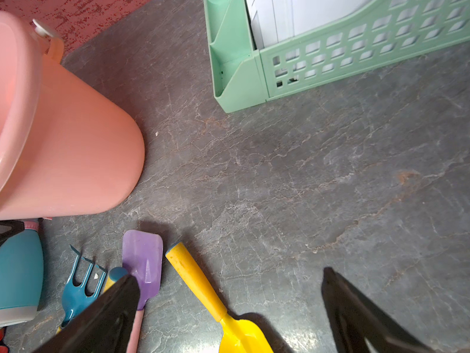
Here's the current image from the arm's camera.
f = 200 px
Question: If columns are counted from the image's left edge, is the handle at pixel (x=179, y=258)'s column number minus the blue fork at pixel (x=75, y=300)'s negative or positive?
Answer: Positive

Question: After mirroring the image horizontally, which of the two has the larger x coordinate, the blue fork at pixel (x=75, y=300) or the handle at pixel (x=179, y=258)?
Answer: The blue fork

